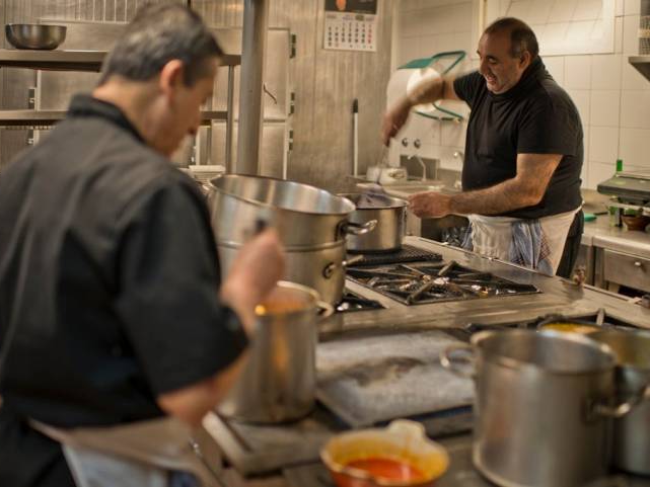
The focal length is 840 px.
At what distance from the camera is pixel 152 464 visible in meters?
1.44

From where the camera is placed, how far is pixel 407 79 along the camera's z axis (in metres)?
5.97

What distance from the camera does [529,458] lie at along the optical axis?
1.27 metres

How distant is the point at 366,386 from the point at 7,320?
2.29 feet

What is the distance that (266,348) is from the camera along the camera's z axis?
1.52 meters

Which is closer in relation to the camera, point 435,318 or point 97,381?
point 97,381

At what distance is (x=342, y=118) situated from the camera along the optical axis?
6601 millimetres

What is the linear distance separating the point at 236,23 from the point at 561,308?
13.6 ft

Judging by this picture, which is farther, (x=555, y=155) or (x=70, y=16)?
(x=70, y=16)

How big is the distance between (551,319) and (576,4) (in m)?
3.27

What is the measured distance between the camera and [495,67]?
341 centimetres

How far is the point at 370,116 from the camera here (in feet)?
22.0

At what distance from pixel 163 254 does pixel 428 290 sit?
142 cm

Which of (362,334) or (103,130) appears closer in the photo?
(103,130)

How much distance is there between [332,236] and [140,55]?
88 centimetres

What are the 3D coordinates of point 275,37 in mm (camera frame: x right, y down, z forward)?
(-358, -1484, 6055)

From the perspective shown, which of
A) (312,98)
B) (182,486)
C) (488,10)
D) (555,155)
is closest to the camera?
(182,486)

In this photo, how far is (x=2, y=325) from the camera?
1425 millimetres

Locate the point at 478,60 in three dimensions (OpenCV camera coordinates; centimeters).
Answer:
(101, -121, 553)

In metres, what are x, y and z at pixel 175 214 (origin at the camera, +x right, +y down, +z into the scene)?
(-0.21, -0.04, 1.20)

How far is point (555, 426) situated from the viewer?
125 cm

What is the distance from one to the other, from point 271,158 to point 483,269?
136 inches

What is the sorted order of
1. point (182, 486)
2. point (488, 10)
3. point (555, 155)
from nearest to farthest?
point (182, 486), point (555, 155), point (488, 10)
